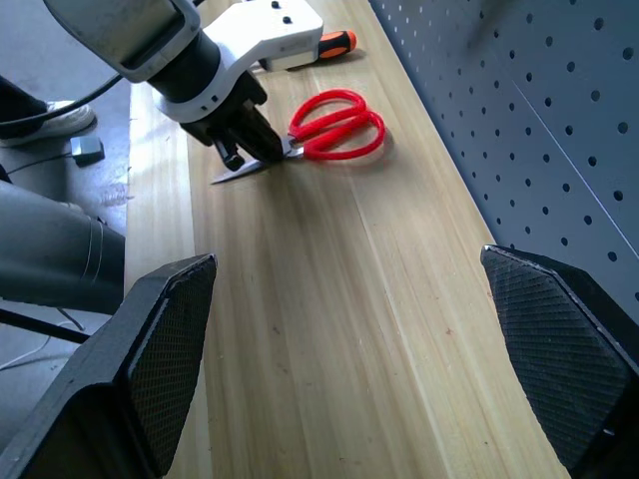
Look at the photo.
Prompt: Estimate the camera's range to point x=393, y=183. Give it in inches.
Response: ~13.5 inches

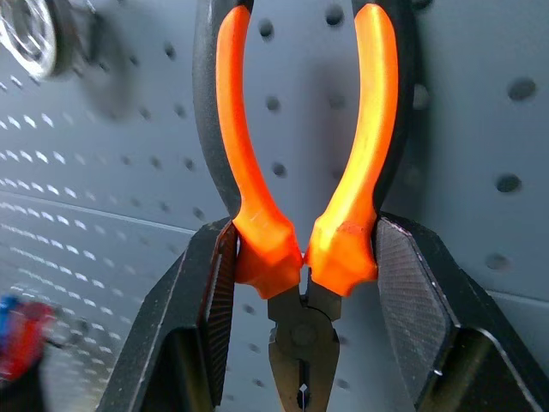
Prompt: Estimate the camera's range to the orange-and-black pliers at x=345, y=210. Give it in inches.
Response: ~3.3 inches

